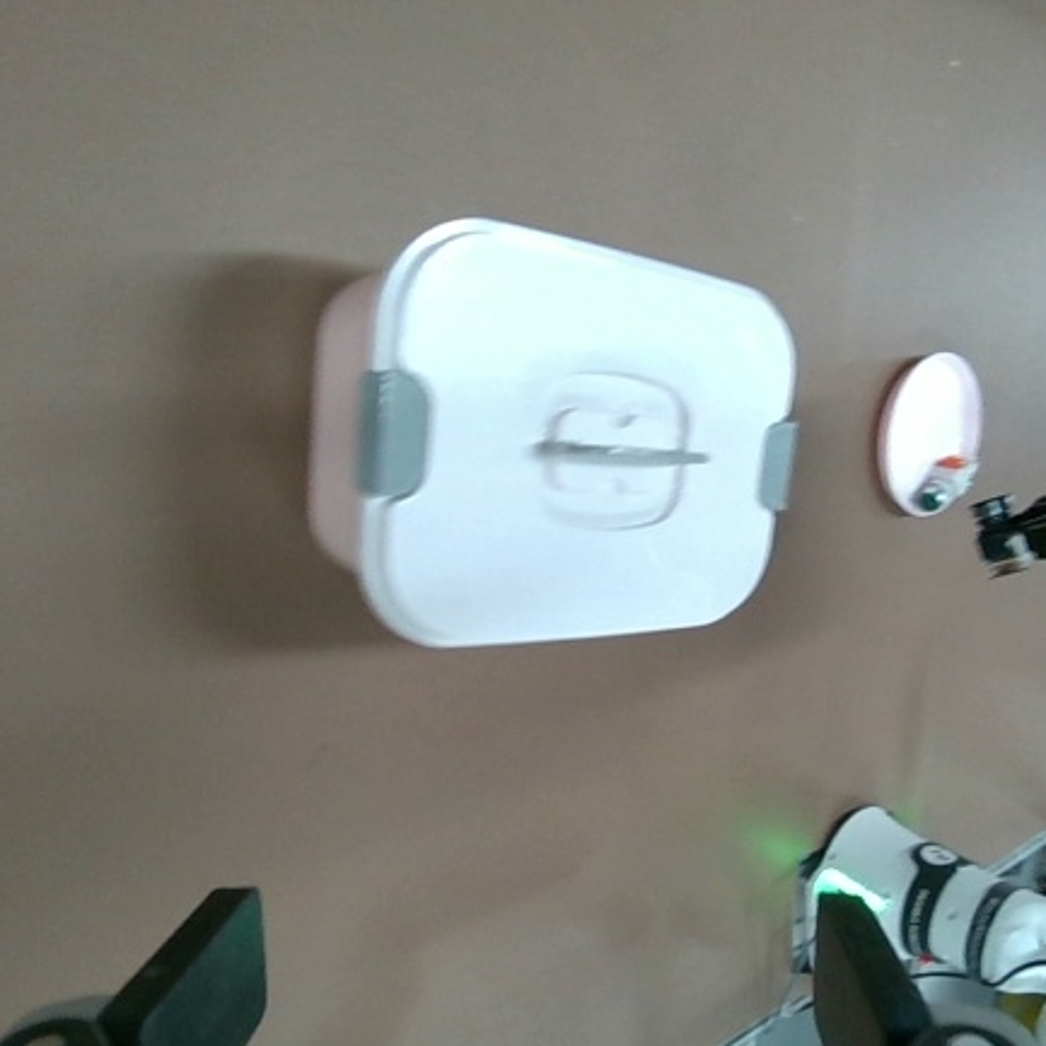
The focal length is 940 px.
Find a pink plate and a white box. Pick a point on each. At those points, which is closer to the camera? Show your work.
Pink plate: pixel (931, 433), depth ≈ 106.7 cm
White box: pixel (568, 433), depth ≈ 56.4 cm
Comparison: 56.4 < 106.7
Closer: white box
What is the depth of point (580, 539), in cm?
58.7
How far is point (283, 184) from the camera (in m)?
0.57
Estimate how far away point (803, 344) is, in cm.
90.9
